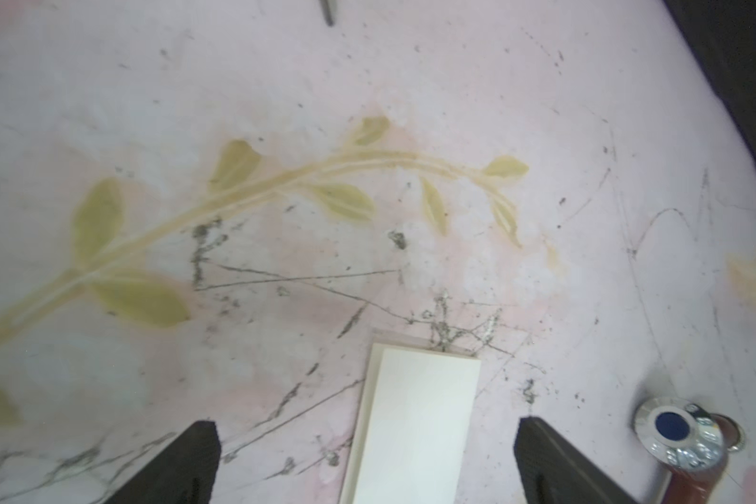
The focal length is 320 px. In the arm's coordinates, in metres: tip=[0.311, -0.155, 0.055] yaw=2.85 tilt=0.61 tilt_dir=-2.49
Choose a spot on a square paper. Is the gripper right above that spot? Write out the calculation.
Square paper: at (410, 448)
Spot straight below the gripper: (330, 387)
Gap right in the image ≈ 0.038 m
Gap up in the image ≈ -0.032 m
Image right, in the arm's axes = (cos(yaw), sin(yaw)) = (cos(2.85), sin(2.85)) = (-0.958, 0.287)
Image up, in the arm's axes = (-sin(yaw), cos(yaw)) = (-0.287, -0.958)
Move = gap right × image right + gap up × image up = 0.038 × (-0.958, 0.287) + (-0.032) × (-0.287, -0.958) = (-0.027, 0.042) m
Goal = tip + move = (0.311, -0.155) + (-0.027, 0.042) = (0.284, -0.113) m
Distance to move = √((-0.027)² + 0.042²) = 0.050 m
Lined up (within 0.02 m)? 0.050 ≥ 0.02, so no
